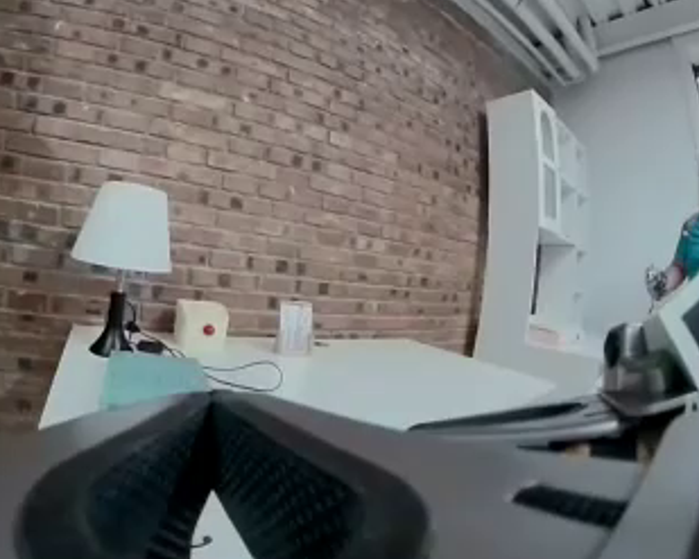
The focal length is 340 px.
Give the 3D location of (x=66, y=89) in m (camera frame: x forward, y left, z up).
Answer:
(0.545, 0.651, 0.469)

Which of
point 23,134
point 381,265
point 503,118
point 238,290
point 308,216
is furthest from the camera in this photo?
point 503,118

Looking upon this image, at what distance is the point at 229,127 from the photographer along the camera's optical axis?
858 millimetres

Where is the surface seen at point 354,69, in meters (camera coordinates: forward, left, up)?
(1.145, -0.064, 0.750)

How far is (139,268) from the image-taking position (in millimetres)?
514

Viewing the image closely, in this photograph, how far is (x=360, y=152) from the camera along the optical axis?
1190mm

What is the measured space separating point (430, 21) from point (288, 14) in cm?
85.4

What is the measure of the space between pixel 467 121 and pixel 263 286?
1308mm

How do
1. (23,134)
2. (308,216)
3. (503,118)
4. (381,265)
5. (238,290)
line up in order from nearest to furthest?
(23,134) < (238,290) < (308,216) < (381,265) < (503,118)

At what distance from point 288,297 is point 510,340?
104.0 cm

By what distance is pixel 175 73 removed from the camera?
0.729m

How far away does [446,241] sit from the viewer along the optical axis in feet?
5.135

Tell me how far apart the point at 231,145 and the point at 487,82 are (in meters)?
1.590

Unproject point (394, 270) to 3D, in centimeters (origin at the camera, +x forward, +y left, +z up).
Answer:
(135.8, -17.0, 3.3)

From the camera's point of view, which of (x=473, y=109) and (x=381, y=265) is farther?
(x=473, y=109)

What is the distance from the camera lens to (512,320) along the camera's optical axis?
1563 millimetres

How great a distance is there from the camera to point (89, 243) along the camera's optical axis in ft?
1.559

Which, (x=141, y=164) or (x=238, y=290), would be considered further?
(x=238, y=290)

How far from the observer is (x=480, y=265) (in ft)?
5.839

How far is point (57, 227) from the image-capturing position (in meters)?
0.589

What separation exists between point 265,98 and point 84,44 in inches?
21.65

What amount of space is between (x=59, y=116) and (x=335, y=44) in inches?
37.96

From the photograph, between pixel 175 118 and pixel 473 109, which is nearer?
pixel 175 118
